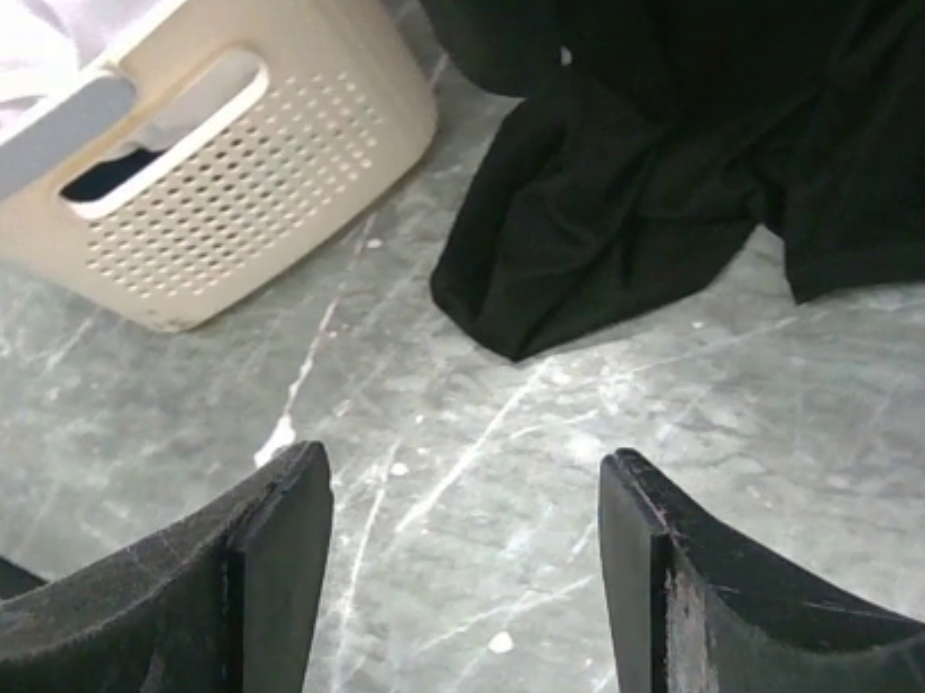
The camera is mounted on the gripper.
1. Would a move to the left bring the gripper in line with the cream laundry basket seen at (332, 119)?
yep
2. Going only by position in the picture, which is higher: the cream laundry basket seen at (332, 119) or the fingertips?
In the picture, the cream laundry basket seen at (332, 119) appears higher than the fingertips.
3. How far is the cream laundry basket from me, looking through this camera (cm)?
47 cm or so.
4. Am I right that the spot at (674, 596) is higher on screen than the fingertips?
Nope.
